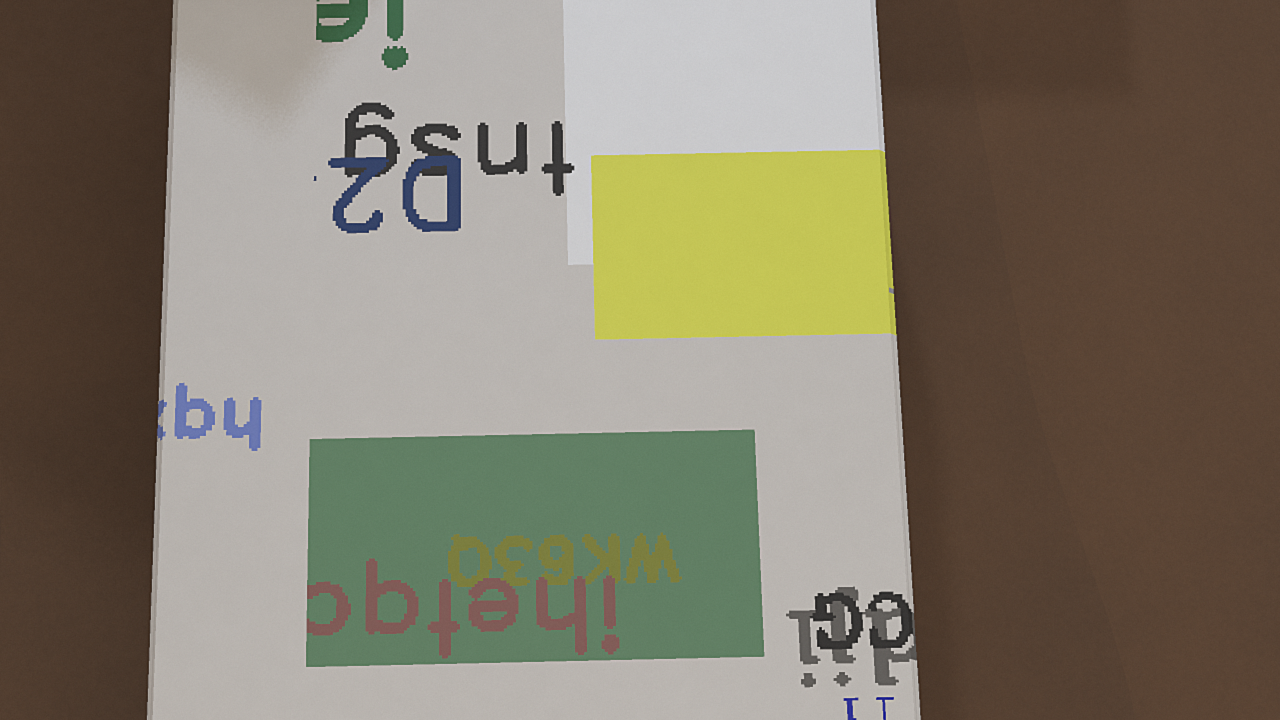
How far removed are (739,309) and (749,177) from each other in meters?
0.02

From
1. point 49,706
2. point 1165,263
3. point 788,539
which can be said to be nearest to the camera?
point 788,539

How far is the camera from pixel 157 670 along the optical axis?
1.196ft

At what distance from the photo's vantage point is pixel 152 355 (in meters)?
0.42

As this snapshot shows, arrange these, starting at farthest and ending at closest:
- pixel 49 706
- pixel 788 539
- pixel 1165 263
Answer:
pixel 1165 263, pixel 49 706, pixel 788 539

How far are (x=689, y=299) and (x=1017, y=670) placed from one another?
72 mm

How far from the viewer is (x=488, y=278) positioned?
1.261 feet

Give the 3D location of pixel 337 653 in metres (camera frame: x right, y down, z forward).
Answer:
(-0.038, 0.037, 0.365)

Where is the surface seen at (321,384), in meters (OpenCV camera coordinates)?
(-0.041, 0.003, 0.379)

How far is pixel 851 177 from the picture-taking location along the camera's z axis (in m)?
0.39

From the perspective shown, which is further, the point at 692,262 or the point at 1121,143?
the point at 1121,143

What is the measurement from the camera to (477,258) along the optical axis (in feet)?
1.26

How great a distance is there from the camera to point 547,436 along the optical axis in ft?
1.23

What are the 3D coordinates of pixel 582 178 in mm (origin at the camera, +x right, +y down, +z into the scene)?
(-8, -24, 390)

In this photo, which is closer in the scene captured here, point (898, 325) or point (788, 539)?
point (788, 539)

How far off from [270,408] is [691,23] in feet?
0.26

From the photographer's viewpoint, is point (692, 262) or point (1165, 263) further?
point (1165, 263)

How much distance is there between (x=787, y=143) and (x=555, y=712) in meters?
0.08

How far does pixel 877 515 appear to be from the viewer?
37.3 centimetres

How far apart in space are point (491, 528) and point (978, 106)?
0.370 feet

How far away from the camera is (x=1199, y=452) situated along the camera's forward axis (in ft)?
1.37

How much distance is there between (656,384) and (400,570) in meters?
0.04

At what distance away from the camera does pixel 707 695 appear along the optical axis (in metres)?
0.36
